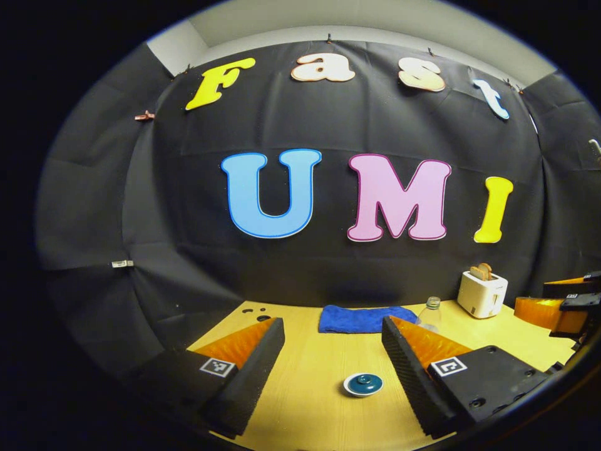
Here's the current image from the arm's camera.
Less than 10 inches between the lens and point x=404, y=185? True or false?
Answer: false
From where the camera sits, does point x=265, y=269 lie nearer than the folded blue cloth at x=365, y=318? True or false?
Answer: false
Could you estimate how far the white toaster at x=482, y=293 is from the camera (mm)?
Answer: Looks like 440 millimeters.
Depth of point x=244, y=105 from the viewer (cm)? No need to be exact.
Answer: Depth: 62 centimeters.
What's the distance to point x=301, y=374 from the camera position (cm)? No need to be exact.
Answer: Depth: 37 centimeters.
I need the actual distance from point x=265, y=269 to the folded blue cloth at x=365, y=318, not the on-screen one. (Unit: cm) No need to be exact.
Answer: My estimate is 43 centimeters.
